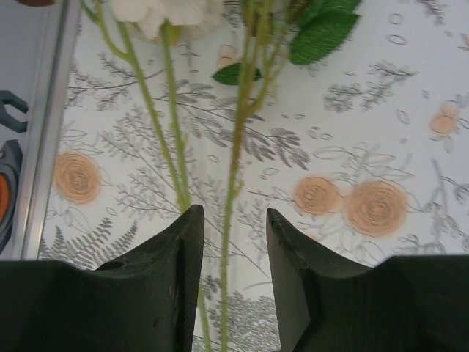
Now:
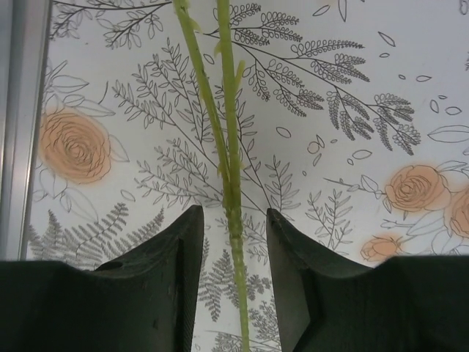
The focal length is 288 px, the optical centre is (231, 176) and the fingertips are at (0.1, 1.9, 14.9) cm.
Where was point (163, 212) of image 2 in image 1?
[136, 223]
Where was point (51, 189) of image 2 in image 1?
[59, 209]
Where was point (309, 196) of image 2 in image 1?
[238, 205]
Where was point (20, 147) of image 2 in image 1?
[42, 179]
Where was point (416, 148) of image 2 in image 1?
[308, 164]
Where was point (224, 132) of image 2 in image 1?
[173, 161]
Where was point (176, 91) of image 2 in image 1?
[141, 135]
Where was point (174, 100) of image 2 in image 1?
[139, 141]
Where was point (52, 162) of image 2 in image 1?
[61, 188]
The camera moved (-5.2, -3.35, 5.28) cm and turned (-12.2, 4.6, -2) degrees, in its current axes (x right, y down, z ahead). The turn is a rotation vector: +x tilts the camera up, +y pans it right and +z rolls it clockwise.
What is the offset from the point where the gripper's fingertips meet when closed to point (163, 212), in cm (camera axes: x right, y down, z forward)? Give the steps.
Match in image 1: (136, 223)
Lens distortion: small
Corrected for the turn = (136, 223) rotated by (12.2, -4.6, 2) degrees = (110, 158)
Parallax in y = 158 - 212 = -54 px
Pixels from centre = 158 - 176 = -18 px
Depth = (focal length · move down - pixels from centre · move ahead) / parallax = (288 · (-3.35) - (-18) · 5.28) / (-54) = (-964.8 - (-95.04)) / (-54) = -869.76 / (-54) = 16.1 cm
Right of the camera = (x - centre x) · depth / focal length = (163 - 231) · 16.1 / 288 = -3.8 cm
Down from the camera = (y - centre y) · depth / focal length = (212 - 176) · 16.1 / 288 = 2.0 cm
From the fingertips = (right, down, depth) - fingertips = (-3.8, 2.0, 16.1) - (0.1, 1.9, 14.9) = (-3.9, 0.1, 1.2) cm
Would the fingertips close on that exact spot? maybe
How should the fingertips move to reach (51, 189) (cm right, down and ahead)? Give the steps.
Match in image 1: (59, 209)
Lens distortion: small
Corrected for the turn = (59, 209) rotated by (12.2, -4.6, 2) degrees = (26, 141)
Parallax in y = 141 - 189 = -48 px
Pixels from centre = 141 - 176 = -35 px
Depth = (focal length · move down - pixels from centre · move ahead) / parallax = (288 · (-3.35) - (-35) · 5.28) / (-48) = (-964.8 - (-184.8)) / (-48) = -780 / (-48) = 16.2 cm
Right of the camera ≈ -10.3 cm
Down from the camera ≈ 0.7 cm
From the fingertips = (right, down, depth) - fingertips = (-10.3, 0.7, 16.2) - (0.1, 1.9, 14.9) = (-10.4, -1.2, 1.3) cm
Would the fingertips close on that exact spot? no
